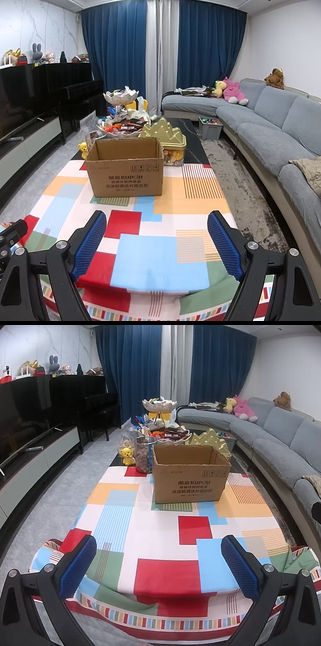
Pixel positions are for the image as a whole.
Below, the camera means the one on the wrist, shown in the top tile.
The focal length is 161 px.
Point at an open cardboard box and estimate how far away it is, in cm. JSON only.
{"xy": [126, 168], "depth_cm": 45.9}
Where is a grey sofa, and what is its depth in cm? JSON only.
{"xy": [284, 134], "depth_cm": 114.0}
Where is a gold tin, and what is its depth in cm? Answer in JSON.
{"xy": [165, 136], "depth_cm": 63.8}
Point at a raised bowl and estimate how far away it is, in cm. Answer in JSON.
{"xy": [119, 99], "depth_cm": 76.3}
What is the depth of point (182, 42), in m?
2.13
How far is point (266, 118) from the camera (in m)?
1.57
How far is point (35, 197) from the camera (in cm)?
103.9
